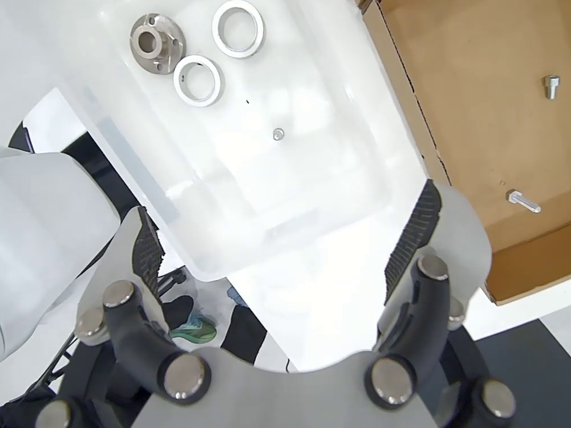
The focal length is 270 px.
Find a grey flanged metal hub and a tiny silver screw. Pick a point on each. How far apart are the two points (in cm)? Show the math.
Grey flanged metal hub: at (172, 43), depth ≈ 26.3 cm
Tiny silver screw: at (277, 133), depth ≈ 29.6 cm
Offset across the image ≈ 13.0 cm
Depth offset = 29.6 − 26.3 = 3.3 cm
Straight-line distance = √(offset across the image² + depth offset²) = √(13.0² + 3.3²) = 13.4 cm
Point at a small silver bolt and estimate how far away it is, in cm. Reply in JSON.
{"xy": [550, 85], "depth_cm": 24.8}
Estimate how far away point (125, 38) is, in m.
0.275
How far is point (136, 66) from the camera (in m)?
0.286
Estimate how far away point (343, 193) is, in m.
0.316
